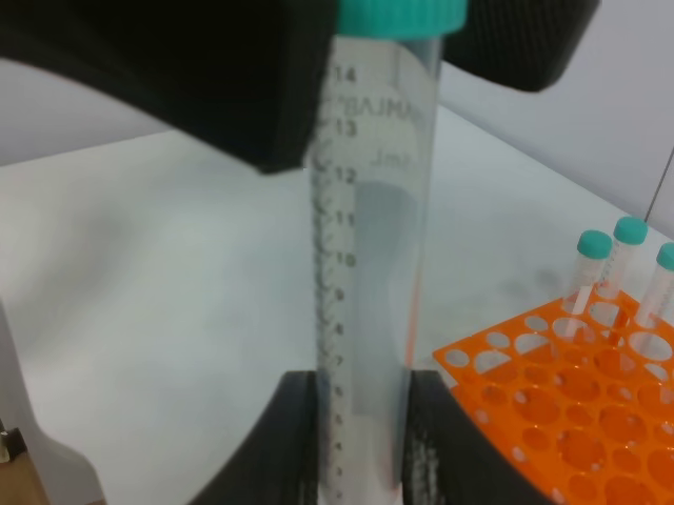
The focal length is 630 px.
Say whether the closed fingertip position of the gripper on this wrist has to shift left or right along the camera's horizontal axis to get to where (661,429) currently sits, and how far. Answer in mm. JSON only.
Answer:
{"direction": "right", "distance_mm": 194}

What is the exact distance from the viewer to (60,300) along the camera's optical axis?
0.533 meters

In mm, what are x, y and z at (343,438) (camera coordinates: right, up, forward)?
(1, -28, 97)

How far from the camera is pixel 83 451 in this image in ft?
1.367

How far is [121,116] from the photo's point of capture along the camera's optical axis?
0.767 metres

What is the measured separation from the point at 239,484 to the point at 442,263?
1.752ft

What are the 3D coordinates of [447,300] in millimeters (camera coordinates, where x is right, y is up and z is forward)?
(99, -38, 557)

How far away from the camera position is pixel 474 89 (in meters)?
0.850

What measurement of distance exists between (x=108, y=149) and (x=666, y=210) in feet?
2.028

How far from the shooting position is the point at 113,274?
0.564 meters

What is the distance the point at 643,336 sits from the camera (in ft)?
1.510

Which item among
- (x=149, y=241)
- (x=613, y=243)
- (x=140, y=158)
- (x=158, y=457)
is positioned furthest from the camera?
(x=140, y=158)

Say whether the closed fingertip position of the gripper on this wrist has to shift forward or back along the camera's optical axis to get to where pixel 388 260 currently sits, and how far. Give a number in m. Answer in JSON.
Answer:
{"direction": "back", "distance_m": 0.038}

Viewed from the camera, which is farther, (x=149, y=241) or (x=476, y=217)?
(x=476, y=217)

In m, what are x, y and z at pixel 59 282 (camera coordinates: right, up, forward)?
(-0.237, -0.022, 0.552)

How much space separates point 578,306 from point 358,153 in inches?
17.06

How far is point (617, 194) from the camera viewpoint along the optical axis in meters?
0.711

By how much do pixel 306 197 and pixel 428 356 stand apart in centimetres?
25.6

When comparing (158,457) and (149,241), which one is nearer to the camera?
(158,457)

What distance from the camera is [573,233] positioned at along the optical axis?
0.652 m

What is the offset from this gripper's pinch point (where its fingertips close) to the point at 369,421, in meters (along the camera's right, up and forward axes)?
(0.000, 0.006, -0.024)

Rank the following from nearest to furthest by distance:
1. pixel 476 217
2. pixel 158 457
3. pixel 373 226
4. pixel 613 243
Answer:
pixel 373 226, pixel 158 457, pixel 613 243, pixel 476 217

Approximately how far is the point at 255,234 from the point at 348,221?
1.814 ft

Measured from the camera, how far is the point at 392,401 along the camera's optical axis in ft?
0.313

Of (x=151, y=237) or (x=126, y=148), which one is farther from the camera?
(x=126, y=148)

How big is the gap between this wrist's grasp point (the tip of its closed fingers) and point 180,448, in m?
0.334

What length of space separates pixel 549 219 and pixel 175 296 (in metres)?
0.391
